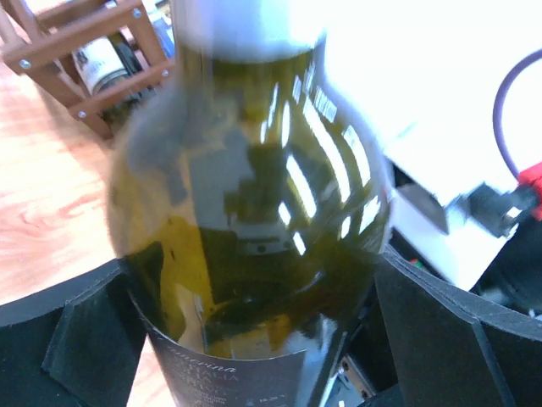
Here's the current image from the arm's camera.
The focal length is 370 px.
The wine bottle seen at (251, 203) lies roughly 7.7 centimetres from the fingertips.
